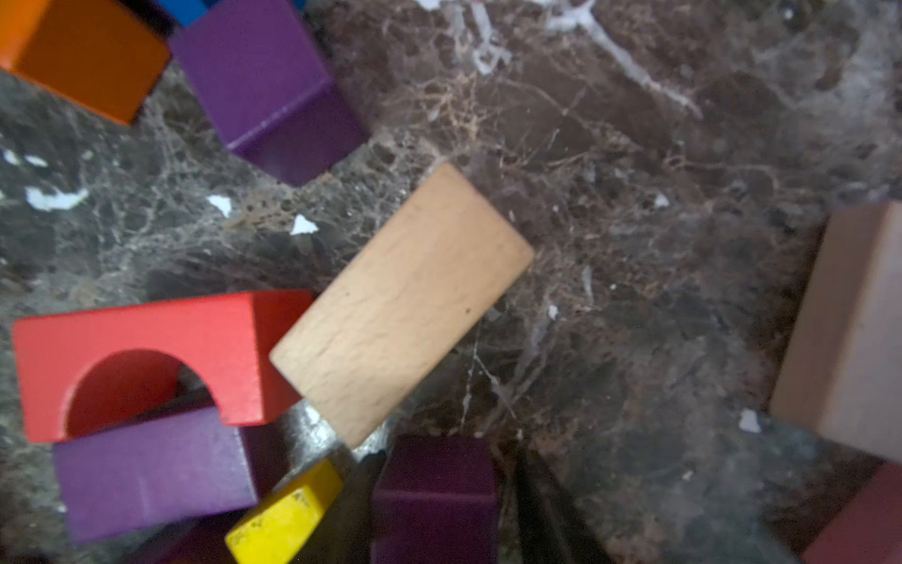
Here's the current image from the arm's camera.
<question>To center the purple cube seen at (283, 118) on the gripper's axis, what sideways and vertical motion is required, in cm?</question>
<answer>Shift 3.9 cm left and 8.8 cm up.</answer>
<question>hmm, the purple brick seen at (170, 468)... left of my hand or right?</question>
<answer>Going by the photo, left.</answer>
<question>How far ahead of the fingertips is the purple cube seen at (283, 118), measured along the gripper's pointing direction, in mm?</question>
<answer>19 mm or so.</answer>
